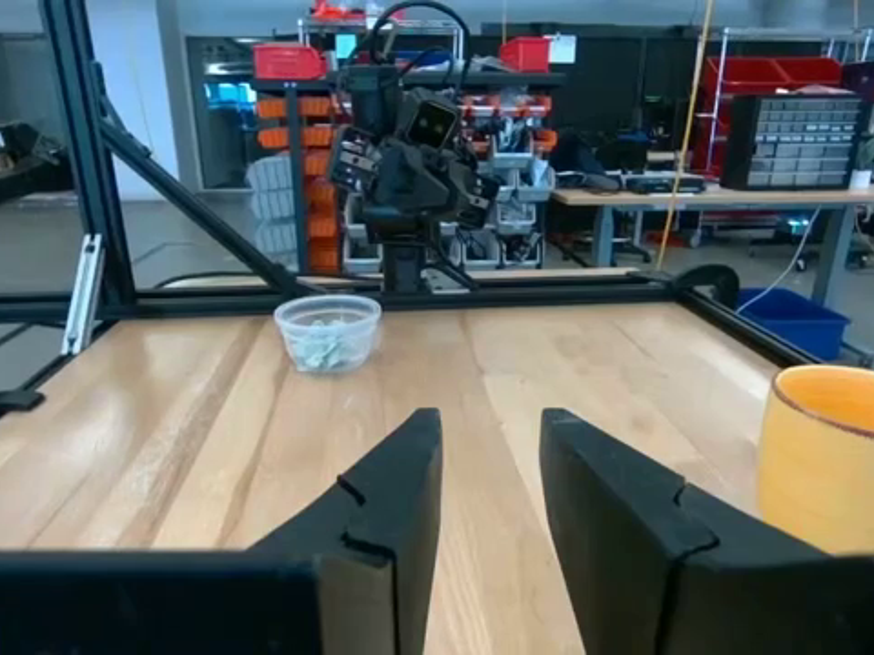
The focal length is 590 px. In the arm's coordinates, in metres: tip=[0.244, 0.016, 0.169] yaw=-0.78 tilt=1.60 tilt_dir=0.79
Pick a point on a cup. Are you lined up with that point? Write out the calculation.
Cup: at (867, 437)
Spot straight below the gripper: below the picture
Gap right in the picture ≈ 0.186 m
Gap up in the picture ≈ 0.138 m
Picture right, in the arm's axes = (cos(yaw), sin(yaw)) = (cos(-0.78), sin(-0.78)) = (0.711, -0.703)
Picture up, in the arm's axes = (-sin(yaw), cos(yaw)) = (0.703, 0.711)
Move = gap right * picture right + gap up * picture up = 0.186 * (0.711, -0.703) + 0.138 * (0.703, 0.711) = (0.229, -0.033) m
Goal = tip + move = (0.244, 0.016) + (0.229, -0.033) = (0.473, -0.017) m
Length of the move = sqrt(0.229^2 + (-0.033)^2) = 0.231 m
Lined up (within 0.02 m)? 0.231 >= 0.02, so no
